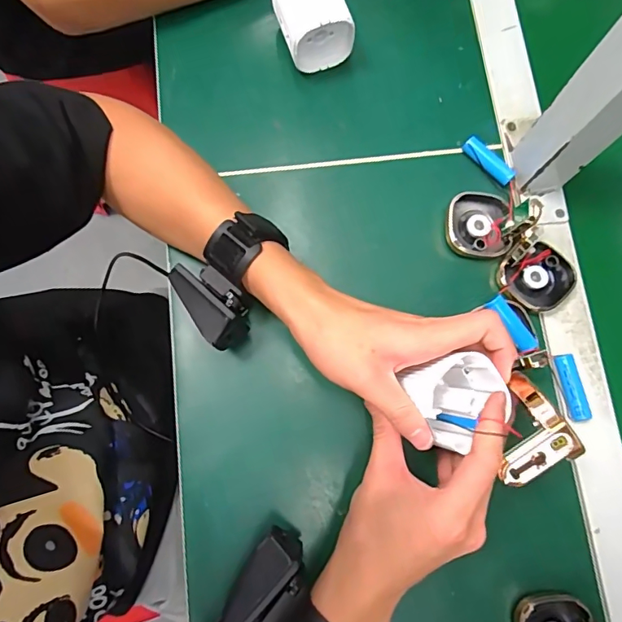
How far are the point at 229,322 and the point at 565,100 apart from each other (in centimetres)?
27.5

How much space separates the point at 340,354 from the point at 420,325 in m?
0.052

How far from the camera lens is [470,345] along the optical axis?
0.947 feet

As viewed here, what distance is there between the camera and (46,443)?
0.385 meters

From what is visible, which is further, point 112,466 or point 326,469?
point 112,466

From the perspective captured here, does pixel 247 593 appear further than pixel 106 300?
No

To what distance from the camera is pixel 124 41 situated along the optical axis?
63.0cm

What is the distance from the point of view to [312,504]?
1.174 ft

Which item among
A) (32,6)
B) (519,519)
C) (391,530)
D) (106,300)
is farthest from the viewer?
(106,300)

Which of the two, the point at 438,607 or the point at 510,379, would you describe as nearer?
the point at 510,379

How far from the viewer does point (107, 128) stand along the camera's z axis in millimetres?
338

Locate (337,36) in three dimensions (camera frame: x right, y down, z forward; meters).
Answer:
(0.022, -0.232, 0.397)

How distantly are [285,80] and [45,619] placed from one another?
442 millimetres

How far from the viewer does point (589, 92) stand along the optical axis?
29.5cm

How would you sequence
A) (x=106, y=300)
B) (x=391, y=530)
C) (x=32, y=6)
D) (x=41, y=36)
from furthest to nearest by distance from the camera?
(x=41, y=36)
(x=106, y=300)
(x=32, y=6)
(x=391, y=530)

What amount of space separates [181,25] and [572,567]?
559 millimetres

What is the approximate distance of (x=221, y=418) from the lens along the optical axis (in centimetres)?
37.6

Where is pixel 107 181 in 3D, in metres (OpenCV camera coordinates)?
(-0.149, -0.094, 0.344)

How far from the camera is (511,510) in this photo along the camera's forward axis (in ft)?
1.213

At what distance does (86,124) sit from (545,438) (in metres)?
0.360

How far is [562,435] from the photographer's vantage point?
26.3 cm

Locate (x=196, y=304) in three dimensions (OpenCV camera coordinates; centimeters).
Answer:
(-8.3, -0.4, 34.2)

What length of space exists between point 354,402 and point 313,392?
3.4cm
